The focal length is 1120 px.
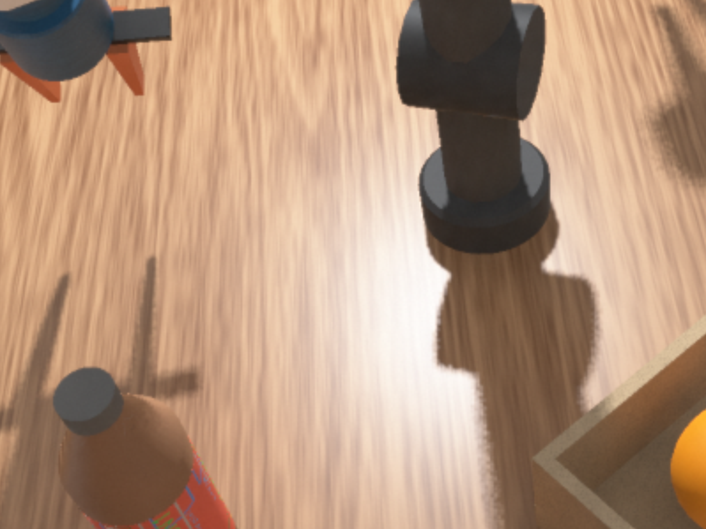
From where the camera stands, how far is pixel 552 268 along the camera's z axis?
735 mm

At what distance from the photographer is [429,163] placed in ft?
2.502

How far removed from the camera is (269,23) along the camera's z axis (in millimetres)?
940

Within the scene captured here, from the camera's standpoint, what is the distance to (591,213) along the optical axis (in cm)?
75.9

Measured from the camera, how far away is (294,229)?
792 millimetres

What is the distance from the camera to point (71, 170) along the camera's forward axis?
2.848 ft
